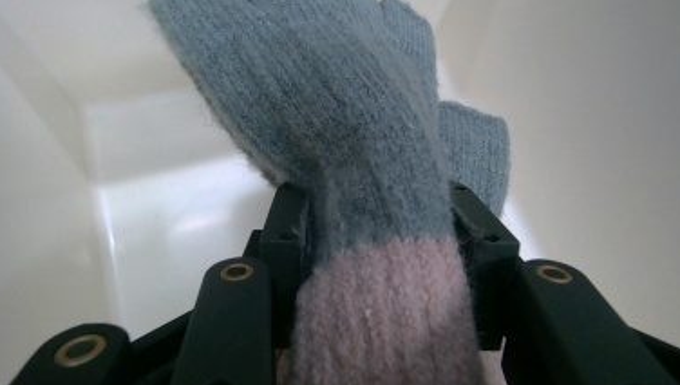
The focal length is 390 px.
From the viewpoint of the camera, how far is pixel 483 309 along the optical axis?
0.249 ft

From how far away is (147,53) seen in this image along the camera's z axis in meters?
0.198

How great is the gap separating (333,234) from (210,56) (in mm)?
55

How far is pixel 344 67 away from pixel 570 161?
0.197 m

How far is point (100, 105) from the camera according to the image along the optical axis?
0.208m

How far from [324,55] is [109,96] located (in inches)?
6.55

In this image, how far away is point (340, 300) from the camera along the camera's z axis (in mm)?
70

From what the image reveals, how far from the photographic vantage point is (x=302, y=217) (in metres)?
0.084

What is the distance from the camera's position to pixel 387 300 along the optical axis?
69 mm

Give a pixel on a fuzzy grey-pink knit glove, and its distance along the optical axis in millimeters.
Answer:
(351, 149), 85 millimeters

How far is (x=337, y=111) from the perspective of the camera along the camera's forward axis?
87mm

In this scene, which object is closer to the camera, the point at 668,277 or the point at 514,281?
the point at 514,281

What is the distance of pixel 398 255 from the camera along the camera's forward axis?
0.241 ft

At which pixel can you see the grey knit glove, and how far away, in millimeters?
(333, 103), 88 millimeters

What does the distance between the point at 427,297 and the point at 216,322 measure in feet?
0.117

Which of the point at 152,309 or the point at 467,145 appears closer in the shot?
the point at 467,145

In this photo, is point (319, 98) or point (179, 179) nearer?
point (319, 98)

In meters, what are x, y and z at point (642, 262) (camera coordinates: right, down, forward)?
(0.167, 0.039, 0.217)

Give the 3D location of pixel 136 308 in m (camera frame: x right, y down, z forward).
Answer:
(-0.093, 0.053, 0.179)
